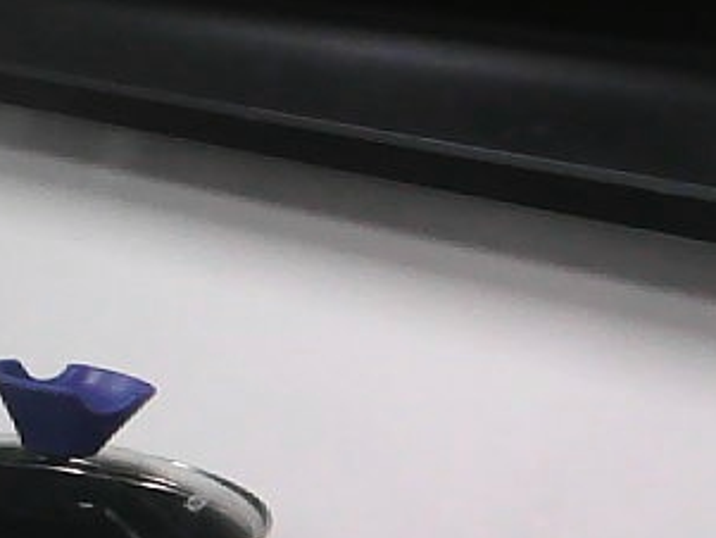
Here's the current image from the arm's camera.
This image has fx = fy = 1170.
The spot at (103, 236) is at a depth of 815 millimetres.
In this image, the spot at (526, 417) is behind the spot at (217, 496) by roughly 142 millimetres.
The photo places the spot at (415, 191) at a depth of 686 millimetres.
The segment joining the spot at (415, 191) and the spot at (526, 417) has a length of 148 millimetres.
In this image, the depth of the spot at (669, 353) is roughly 600 millimetres.
